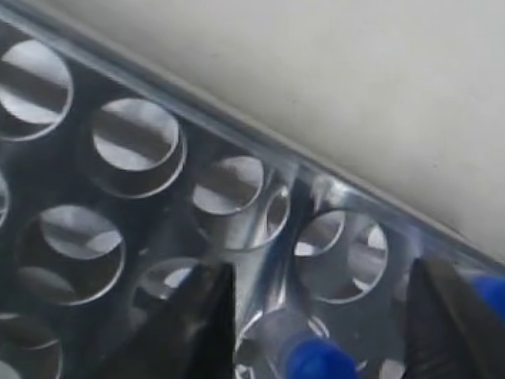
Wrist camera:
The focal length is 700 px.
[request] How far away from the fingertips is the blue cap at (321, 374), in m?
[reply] About 0.013 metres.
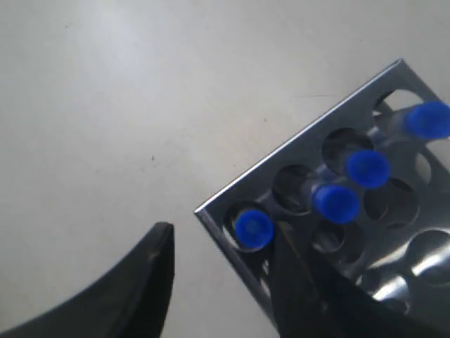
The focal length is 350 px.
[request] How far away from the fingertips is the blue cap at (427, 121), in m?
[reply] About 0.076 metres.
